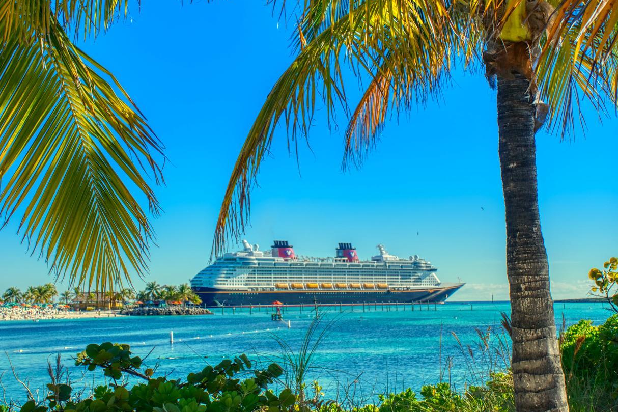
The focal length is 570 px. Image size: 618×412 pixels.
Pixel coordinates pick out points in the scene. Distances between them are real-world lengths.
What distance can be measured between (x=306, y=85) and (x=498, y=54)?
3.67 feet

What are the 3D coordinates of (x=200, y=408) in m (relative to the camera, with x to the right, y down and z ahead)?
(-0.49, 0.91, 2.57)

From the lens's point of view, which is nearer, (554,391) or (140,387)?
(554,391)

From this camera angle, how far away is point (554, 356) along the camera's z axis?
87.2 inches

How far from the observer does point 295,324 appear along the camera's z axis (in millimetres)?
48445

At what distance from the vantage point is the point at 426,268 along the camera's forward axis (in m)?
78.3

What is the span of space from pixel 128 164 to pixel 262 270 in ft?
230

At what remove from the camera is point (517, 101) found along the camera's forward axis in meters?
2.44

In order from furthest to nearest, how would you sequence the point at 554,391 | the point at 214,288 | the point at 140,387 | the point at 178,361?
1. the point at 214,288
2. the point at 178,361
3. the point at 140,387
4. the point at 554,391

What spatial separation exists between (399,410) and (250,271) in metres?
68.7

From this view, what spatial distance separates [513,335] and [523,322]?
0.07 m

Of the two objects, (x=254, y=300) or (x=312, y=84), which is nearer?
(x=312, y=84)

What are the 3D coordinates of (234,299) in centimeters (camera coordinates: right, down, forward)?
(-934, 1183, 7205)

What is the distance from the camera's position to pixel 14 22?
2.30 meters

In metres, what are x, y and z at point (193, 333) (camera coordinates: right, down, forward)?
(-8.97, 9.91, 44.42)

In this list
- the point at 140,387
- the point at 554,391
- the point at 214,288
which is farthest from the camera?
the point at 214,288

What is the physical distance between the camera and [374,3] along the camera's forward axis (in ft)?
8.39

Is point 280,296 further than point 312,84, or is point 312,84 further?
point 280,296

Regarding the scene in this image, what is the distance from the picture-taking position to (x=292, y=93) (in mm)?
3208

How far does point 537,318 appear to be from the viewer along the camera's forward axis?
222 centimetres

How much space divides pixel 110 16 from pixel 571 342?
5333 millimetres

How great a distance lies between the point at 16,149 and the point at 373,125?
2.62 meters

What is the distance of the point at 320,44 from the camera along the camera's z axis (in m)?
3.17
